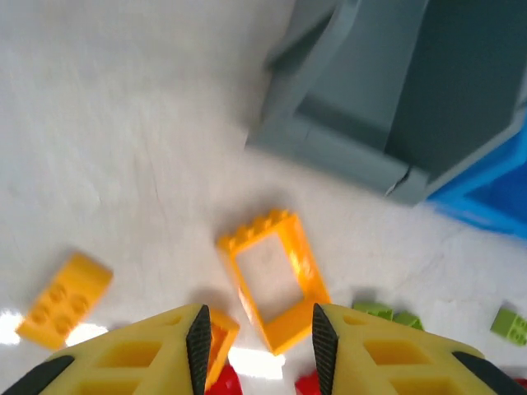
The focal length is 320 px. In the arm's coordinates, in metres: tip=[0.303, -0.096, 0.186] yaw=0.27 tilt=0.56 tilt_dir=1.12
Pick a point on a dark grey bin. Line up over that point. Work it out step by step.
Dark grey bin: pixel (392, 94)
Where the gripper would land: (175, 235)
Offset right in the picture ≈ 0.205 m
Offset up in the picture ≈ 0.127 m
Picture right, in the arm's axes = (cos(yaw), sin(yaw)) = (cos(0.27), sin(0.27)) = (0.964, 0.267)
Picture up, in the arm's axes = (-sin(yaw), cos(yaw)) = (-0.267, 0.964)
Move = offset right × picture right + offset up × picture up = 0.205 × (0.964, 0.267) + 0.127 × (-0.267, 0.964) = (0.164, 0.177) m
Goal = tip + move = (0.303, -0.096) + (0.164, 0.177) = (0.467, 0.081) m
Length of the move = √(0.164² + 0.177²) = 0.241 m
Lined up already (within 0.02 m)? 0.241 ≥ 0.02, so no
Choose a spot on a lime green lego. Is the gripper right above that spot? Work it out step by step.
Lime green lego: pixel (381, 309)
Where the gripper would land: (175, 235)
Offset right in the picture ≈ 0.187 m
Offset up in the picture ≈ -0.080 m
Picture right, in the arm's axes = (cos(yaw), sin(yaw)) = (cos(0.27), sin(0.27)) = (0.964, 0.267)
Picture up, in the arm's axes = (-sin(yaw), cos(yaw)) = (-0.267, 0.964)
Move = offset right × picture right + offset up × picture up = 0.187 × (0.964, 0.267) + (-0.080) × (-0.267, 0.964) = (0.202, -0.027) m
Goal = tip + move = (0.303, -0.096) + (0.202, -0.027) = (0.505, -0.123) m
Length of the move = √(0.202² + (-0.027)²) = 0.204 m
Lined up (within 0.02 m)? 0.204 ≥ 0.02, so no
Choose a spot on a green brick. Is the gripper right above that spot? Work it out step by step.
Green brick: pixel (410, 318)
Where the gripper would land: (175, 235)
Offset right in the picture ≈ 0.224 m
Offset up in the picture ≈ -0.095 m
Picture right, in the arm's axes = (cos(yaw), sin(yaw)) = (cos(0.27), sin(0.27)) = (0.964, 0.267)
Picture up, in the arm's axes = (-sin(yaw), cos(yaw)) = (-0.267, 0.964)
Move = offset right × picture right + offset up × picture up = 0.224 × (0.964, 0.267) + (-0.095) × (-0.267, 0.964) = (0.241, -0.032) m
Goal = tip + move = (0.303, -0.096) + (0.241, -0.032) = (0.544, -0.128) m
Length of the move = √(0.241² + (-0.032)²) = 0.243 m
Lined up (within 0.02 m)? 0.243 ≥ 0.02, so no
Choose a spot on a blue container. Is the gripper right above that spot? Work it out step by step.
Blue container: pixel (486, 197)
Where the gripper would land: (175, 235)
Offset right in the picture ≈ 0.345 m
Offset up in the picture ≈ 0.024 m
Picture right, in the arm's axes = (cos(yaw), sin(yaw)) = (cos(0.27), sin(0.27)) = (0.964, 0.267)
Picture up, in the arm's axes = (-sin(yaw), cos(yaw)) = (-0.267, 0.964)
Move = offset right × picture right + offset up × picture up = 0.345 × (0.964, 0.267) + 0.024 × (-0.267, 0.964) = (0.326, 0.115) m
Goal = tip + move = (0.303, -0.096) + (0.326, 0.115) = (0.629, 0.019) m
Length of the move = √(0.326² + 0.115²) = 0.346 m
Lined up (within 0.02 m)? 0.346 ≥ 0.02, so no
